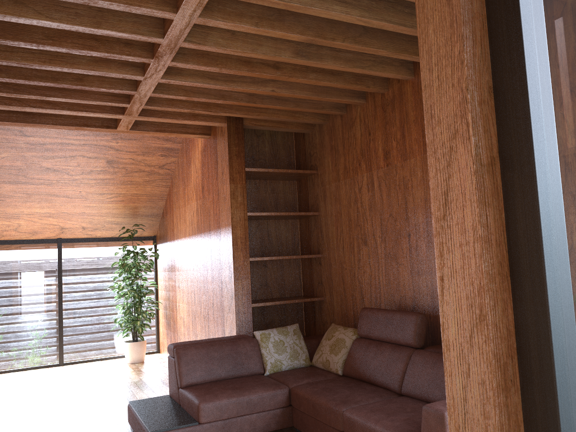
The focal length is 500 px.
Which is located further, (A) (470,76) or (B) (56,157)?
(B) (56,157)

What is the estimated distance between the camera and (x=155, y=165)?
564 cm

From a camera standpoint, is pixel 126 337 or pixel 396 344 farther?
pixel 126 337

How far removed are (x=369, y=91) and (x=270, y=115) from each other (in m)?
0.89

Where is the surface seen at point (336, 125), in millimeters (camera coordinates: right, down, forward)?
(342, -792, 4214)

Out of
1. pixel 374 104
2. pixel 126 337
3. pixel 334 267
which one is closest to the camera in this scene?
pixel 374 104

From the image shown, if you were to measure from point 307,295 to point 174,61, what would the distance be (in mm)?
2573

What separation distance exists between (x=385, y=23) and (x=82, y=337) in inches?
214

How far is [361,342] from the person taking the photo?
3415mm

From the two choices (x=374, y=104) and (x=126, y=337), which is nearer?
(x=374, y=104)

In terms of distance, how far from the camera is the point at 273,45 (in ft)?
9.42

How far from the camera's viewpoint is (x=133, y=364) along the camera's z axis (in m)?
5.94

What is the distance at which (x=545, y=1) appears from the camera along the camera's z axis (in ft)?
2.40

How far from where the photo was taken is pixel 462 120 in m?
0.77

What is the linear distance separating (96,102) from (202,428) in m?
2.29

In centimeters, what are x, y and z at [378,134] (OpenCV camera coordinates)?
(61, -62, 370)

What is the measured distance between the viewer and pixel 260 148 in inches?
187

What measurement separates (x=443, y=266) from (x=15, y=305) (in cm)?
634

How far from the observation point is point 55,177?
5363mm

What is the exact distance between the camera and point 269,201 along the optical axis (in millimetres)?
4728

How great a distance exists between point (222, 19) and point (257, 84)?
996 millimetres

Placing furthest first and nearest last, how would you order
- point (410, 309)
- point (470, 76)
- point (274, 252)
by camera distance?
point (274, 252)
point (410, 309)
point (470, 76)

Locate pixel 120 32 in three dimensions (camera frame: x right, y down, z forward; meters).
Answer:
(-0.87, -0.93, 2.49)
